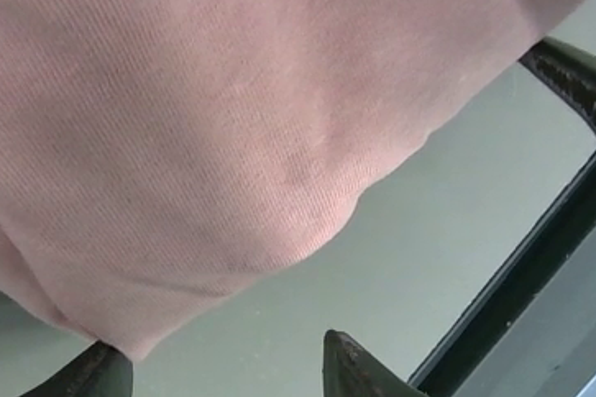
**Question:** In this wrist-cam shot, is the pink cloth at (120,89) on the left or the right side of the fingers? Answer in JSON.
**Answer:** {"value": "left"}

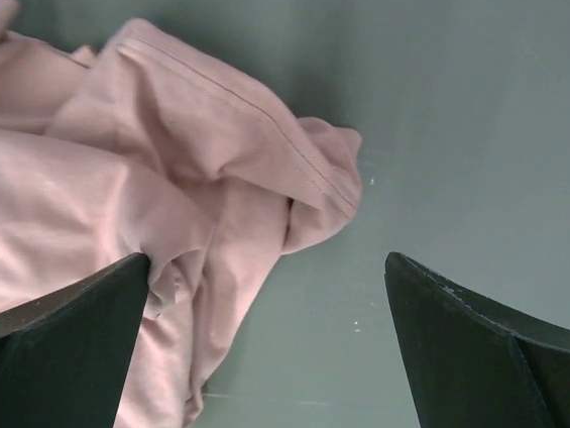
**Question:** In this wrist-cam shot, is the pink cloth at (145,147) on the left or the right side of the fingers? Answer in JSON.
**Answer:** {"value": "left"}

